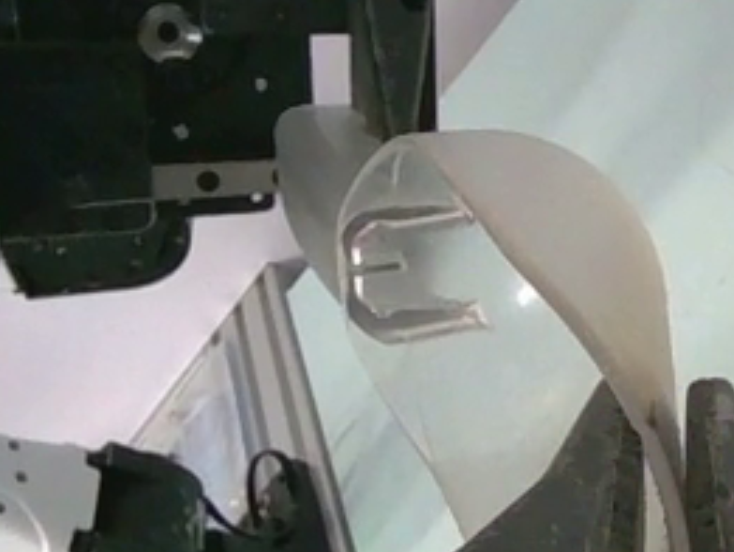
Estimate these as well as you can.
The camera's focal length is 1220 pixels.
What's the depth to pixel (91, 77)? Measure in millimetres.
331 mm
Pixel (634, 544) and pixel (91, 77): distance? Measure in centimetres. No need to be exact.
27 cm
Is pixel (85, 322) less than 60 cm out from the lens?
no
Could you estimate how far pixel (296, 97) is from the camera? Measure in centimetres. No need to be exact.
35 cm
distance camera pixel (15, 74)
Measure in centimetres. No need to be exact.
33 cm
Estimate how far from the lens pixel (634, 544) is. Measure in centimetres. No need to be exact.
9 cm
